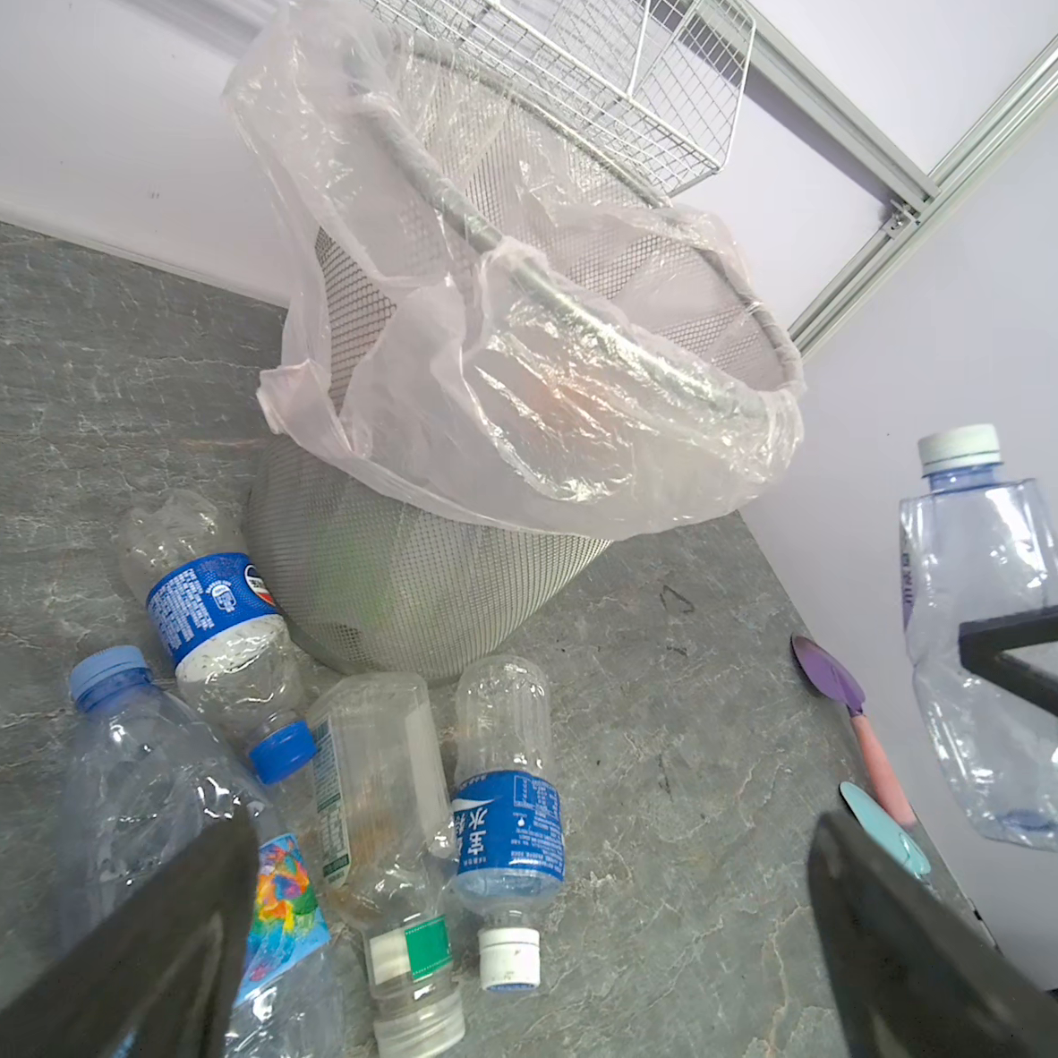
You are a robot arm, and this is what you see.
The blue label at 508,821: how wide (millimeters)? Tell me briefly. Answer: The width of the blue label at 508,821 is 59mm.
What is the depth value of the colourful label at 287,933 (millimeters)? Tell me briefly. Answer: Seen from the camera, the colourful label at 287,933 lies at a depth of 252mm.
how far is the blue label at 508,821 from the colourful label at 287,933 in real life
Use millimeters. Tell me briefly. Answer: The straight-line distance between the colourful label at 287,933 and the blue label at 508,821 is 116mm.
